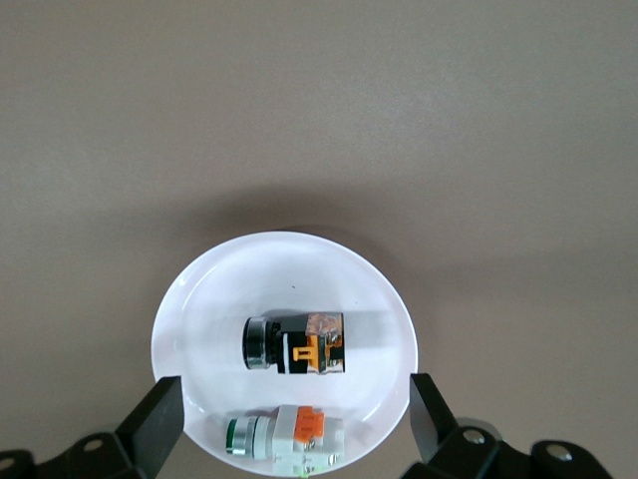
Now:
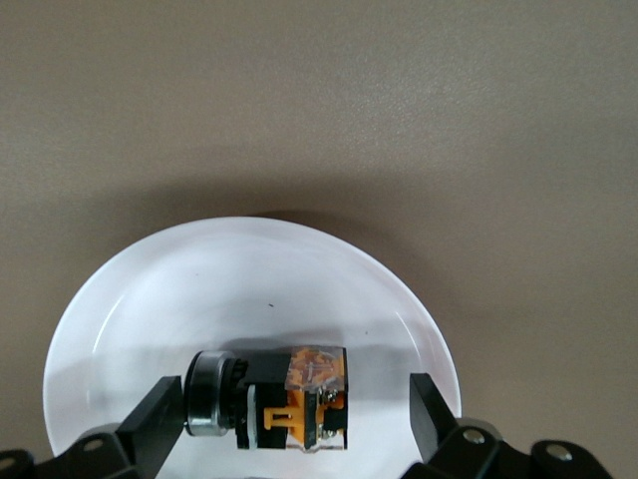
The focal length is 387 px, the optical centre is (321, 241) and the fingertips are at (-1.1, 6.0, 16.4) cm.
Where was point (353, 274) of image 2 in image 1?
[346, 265]
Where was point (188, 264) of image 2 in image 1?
[239, 263]
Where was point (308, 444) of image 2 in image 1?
[321, 369]
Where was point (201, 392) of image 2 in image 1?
[254, 341]
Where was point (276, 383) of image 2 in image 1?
[300, 331]
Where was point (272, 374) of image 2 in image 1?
[297, 328]
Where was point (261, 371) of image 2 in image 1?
[290, 327]
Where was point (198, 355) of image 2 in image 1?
[249, 320]
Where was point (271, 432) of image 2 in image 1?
[298, 363]
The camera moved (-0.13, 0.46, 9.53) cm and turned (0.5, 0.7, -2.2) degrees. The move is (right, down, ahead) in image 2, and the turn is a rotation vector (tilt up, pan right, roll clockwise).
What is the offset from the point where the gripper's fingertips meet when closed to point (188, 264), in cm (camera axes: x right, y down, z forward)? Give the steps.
In image 1: (239, 263)
Lens distortion: small
Without the rotation = (239, 263) rotated by (-0.5, -0.7, 2.2) degrees = (233, 263)
Disparity in x = 233 − 188 = 45 px
Pixels from centre = 233 − 321 = -88 px
Depth = (focal length × move right − pixels from centre × move ahead) ÷ disparity = (387 × (-0.13) − (-88) × 9.53) ÷ 45 = (-50.31 − (-838.64)) ÷ 45 = 788.33 ÷ 45 = 17.5 cm
Right of the camera = (x − centre x) × depth ÷ focal length = (188 − 321) × 17.5 ÷ 387 = -6.0 cm
Down from the camera = (y − centre y) × depth ÷ focal length = (264 − 241) × 17.5 ÷ 387 = 1.0 cm
From the fingertips = (right, down, depth) − fingertips = (-6.0, 1.0, 17.5) − (-1.1, 6.0, 16.4) = (-4.9, -5.0, 1.1) cm
If I closed now, would that point be between the fingertips? no
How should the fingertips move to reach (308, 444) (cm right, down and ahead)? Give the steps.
In image 1: (321, 369)
Lens distortion: small
Without the rotation = (321, 369) rotated by (-0.5, -0.7, 2.2) degrees = (311, 373)
Disparity in y = 373 − 444 = -71 px
Pixels from centre = 373 − 241 = 132 px
Depth = (focal length × move down − pixels from centre × move ahead) ÷ disparity = (387 × 0.46 − 132 × 9.53) ÷ (-71) = (178.02 − 1257.96) ÷ (-71) = -1079.94 ÷ (-71) = 15.2 cm
Right of the camera = (x − centre x) × depth ÷ focal length = (308 − 321) × 15.2 ÷ 387 = -0.5 cm
Down from the camera = (y − centre y) × depth ÷ focal length = (444 − 241) × 15.2 ÷ 387 = 8.0 cm
From the fingertips = (right, down, depth) − fingertips = (-0.5, 8.0, 15.2) − (-1.1, 6.0, 16.4) = (0.6, 2.0, -1.2) cm
If I closed now, would that point be between the fingertips? no
